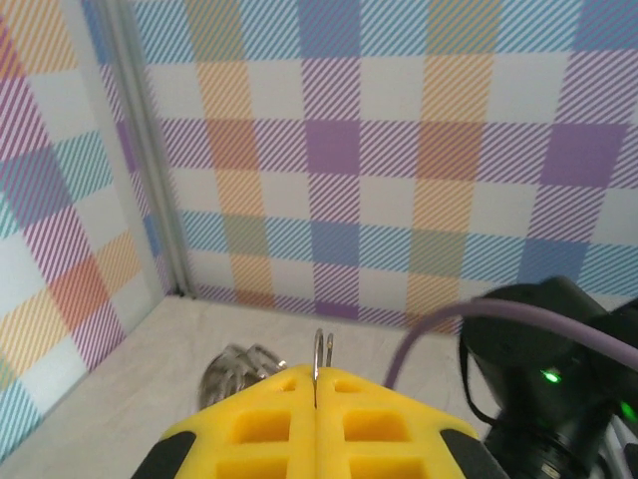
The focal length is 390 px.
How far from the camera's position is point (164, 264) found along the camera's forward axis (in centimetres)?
80.1

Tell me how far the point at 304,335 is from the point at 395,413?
0.619 metres

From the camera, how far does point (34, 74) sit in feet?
1.651

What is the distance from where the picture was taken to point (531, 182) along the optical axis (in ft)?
1.856

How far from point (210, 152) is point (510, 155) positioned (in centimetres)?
48.2

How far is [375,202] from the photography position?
0.649m

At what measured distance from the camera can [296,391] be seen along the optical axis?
0.078 meters

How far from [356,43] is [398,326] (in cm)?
50.0

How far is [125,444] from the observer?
50.8cm

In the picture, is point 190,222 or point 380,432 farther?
point 190,222

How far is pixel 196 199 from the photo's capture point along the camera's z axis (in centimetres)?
74.3

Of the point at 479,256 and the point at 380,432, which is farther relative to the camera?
the point at 479,256

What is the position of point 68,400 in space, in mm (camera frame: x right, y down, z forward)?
(-364, 237, 575)

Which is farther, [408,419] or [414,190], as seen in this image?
[414,190]

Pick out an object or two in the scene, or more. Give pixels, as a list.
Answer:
- keyring [317, 349]

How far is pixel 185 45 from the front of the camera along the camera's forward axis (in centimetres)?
60.8

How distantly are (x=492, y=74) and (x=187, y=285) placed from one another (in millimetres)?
681

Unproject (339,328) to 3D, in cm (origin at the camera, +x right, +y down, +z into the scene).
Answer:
(4.6, 15.3, 68.4)
